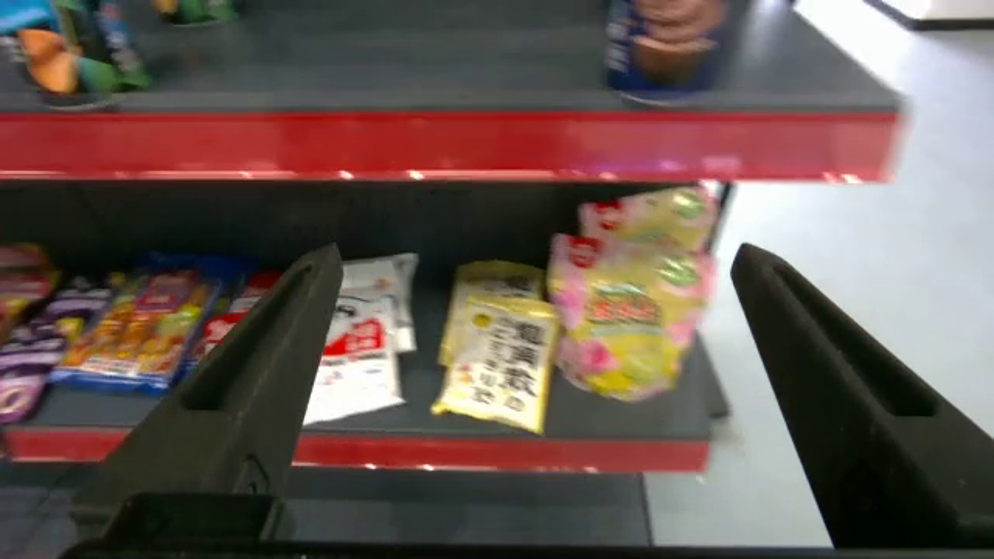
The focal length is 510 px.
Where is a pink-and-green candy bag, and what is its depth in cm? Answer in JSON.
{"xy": [631, 303], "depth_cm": 56.8}
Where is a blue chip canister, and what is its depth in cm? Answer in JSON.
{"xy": [668, 38], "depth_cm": 27.7}
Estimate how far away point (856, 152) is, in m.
0.31
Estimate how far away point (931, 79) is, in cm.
212.6
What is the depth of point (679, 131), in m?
0.30
